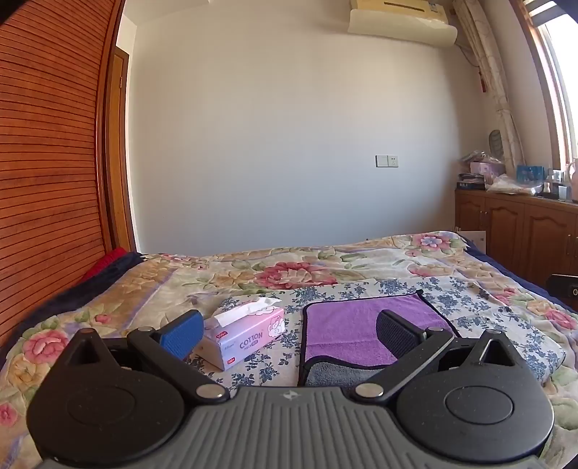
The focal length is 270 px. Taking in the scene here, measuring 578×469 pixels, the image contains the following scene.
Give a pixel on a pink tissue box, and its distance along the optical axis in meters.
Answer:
(244, 337), 0.418 meters

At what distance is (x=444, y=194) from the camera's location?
71.80 inches

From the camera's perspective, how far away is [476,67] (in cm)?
147.8

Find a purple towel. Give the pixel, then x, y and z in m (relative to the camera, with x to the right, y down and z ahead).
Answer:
[356, 327], at (0.127, 0.151, 0.502)

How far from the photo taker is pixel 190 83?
1.617 meters

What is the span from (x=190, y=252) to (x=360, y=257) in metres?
1.382

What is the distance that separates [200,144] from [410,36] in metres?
1.831

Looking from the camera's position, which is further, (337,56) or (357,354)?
(337,56)

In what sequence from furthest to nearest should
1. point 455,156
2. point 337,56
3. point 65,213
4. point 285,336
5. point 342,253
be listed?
1. point 455,156
2. point 337,56
3. point 342,253
4. point 65,213
5. point 285,336

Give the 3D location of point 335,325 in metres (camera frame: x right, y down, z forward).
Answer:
(0.088, 0.151, 0.516)

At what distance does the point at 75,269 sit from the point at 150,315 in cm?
38.2

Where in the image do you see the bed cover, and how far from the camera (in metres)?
(361, 260), 1.002 metres

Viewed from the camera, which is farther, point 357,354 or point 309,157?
point 309,157

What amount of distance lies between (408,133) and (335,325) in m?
1.752

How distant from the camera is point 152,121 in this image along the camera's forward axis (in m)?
1.684

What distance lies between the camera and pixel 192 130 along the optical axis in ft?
5.631

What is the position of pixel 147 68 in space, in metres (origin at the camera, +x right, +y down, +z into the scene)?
(-1.161, -1.461, 1.563)

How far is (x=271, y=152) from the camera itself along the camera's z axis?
1.770m

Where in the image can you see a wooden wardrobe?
(47, 162)

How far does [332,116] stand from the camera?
1.703m

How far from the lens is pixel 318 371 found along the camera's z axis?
335 millimetres
